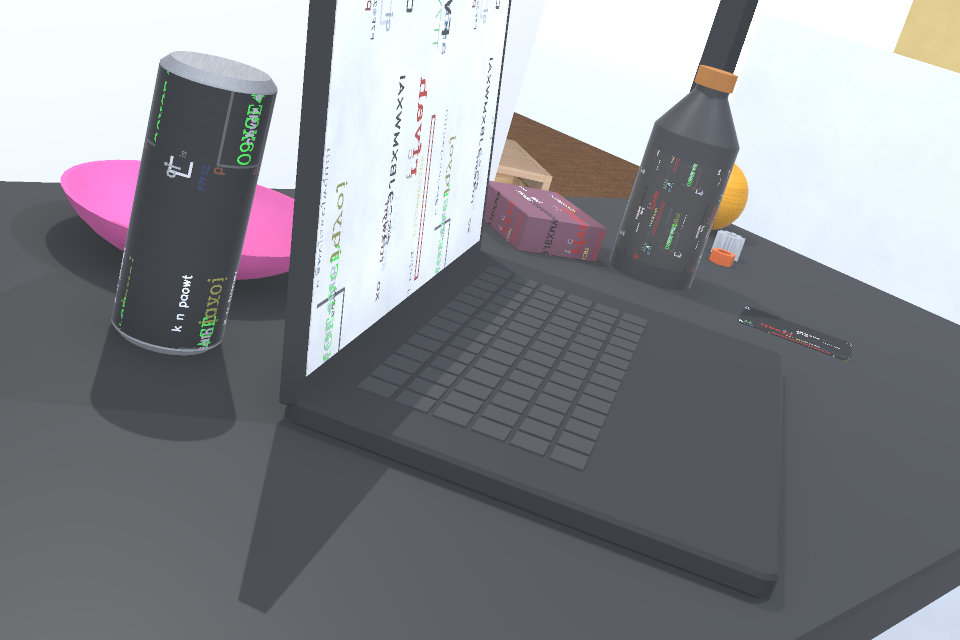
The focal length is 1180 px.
The can located at column 192, row 202 is at a depth of 526 millimetres.
The gear located at column 729, row 242 is at a depth of 1067 millimetres.
The card located at column 796, row 333 is at a depth of 898 millimetres.
The bottle located at column 679, row 186 is at a depth of 890 millimetres.
Point column 690, row 201 is at a depth of 893 millimetres.
